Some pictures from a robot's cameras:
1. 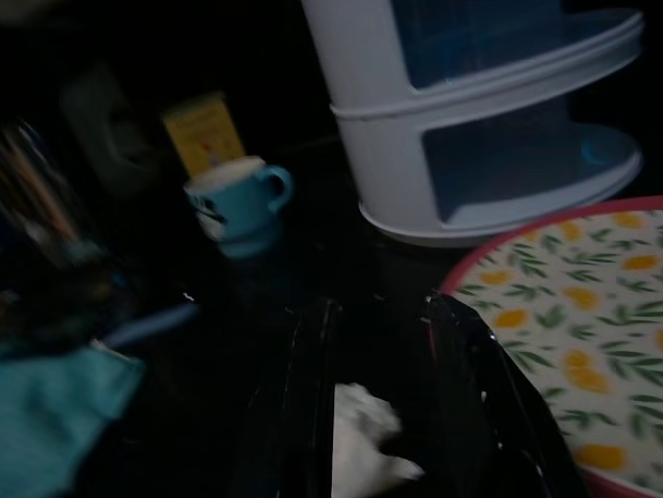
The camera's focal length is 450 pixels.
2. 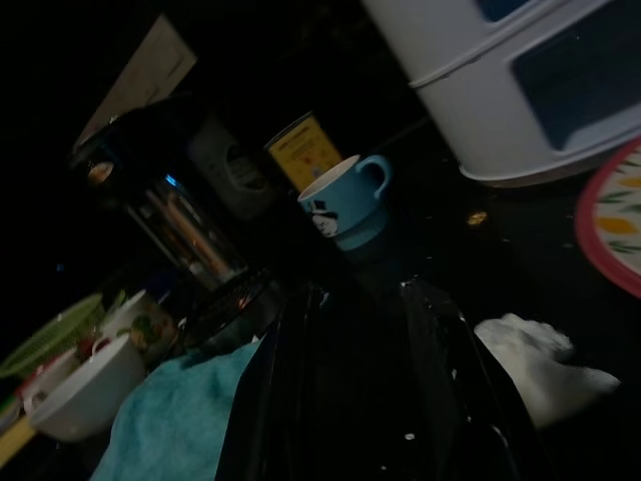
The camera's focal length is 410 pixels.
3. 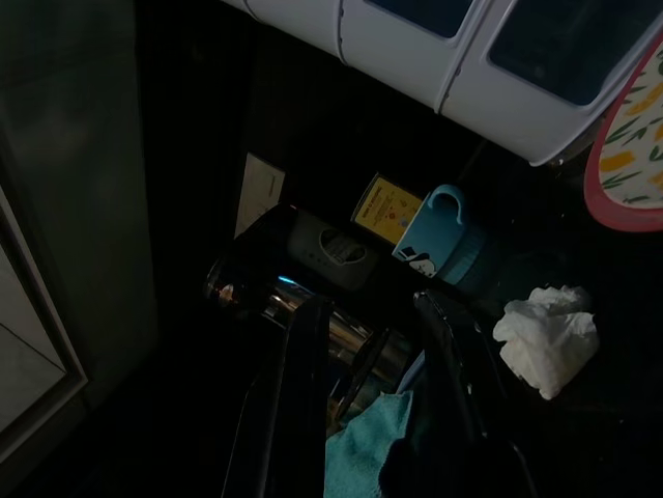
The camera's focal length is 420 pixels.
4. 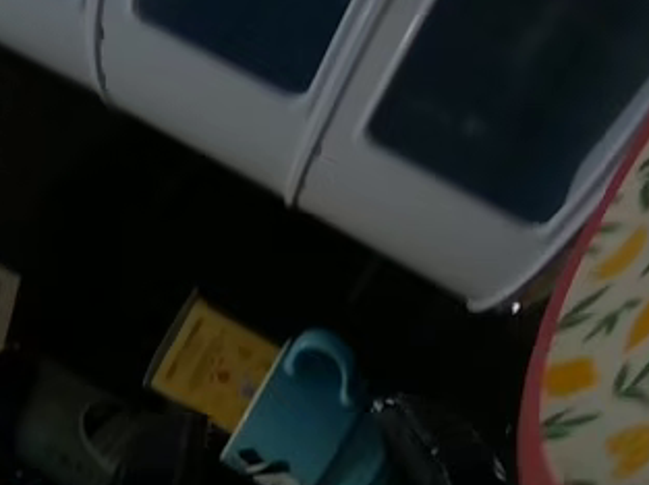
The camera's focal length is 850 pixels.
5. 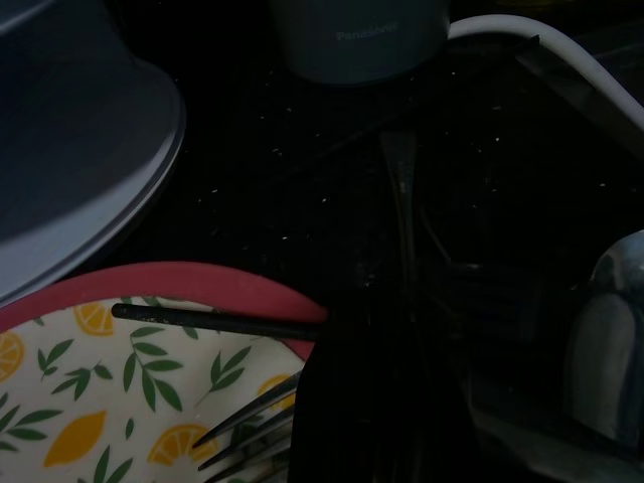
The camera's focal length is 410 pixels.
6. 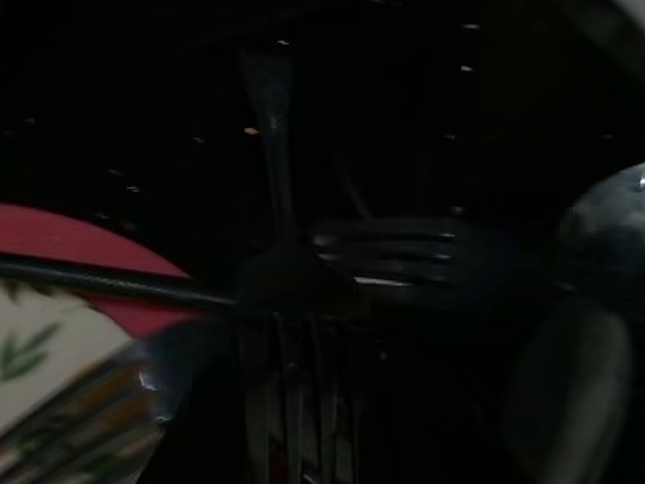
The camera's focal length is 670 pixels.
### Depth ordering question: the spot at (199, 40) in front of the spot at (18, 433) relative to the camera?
No.

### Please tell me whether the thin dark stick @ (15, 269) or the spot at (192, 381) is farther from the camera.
The thin dark stick @ (15, 269).

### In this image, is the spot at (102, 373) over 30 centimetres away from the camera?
No.

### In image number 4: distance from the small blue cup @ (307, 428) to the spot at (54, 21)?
26.3 centimetres.

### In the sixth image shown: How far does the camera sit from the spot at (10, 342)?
14.0 centimetres.

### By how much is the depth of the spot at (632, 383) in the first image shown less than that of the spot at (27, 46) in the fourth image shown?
21.1 centimetres.

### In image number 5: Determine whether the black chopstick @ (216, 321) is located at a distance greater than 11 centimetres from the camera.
Yes.

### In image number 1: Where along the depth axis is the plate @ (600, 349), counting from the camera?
20.2 centimetres.

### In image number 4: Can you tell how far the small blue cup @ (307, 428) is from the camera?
48.5 centimetres.

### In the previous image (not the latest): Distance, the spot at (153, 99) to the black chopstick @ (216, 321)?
15.1 centimetres.

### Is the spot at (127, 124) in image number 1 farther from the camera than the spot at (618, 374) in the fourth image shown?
Yes.

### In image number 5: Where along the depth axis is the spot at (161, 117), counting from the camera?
21.5 centimetres.

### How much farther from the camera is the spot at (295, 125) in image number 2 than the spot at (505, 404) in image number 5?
43.3 centimetres.

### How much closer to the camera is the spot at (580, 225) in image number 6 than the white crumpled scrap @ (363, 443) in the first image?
3.0 centimetres.

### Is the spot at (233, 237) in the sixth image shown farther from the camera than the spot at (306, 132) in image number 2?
No.

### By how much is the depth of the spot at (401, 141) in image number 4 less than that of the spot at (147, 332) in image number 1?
5.9 centimetres.

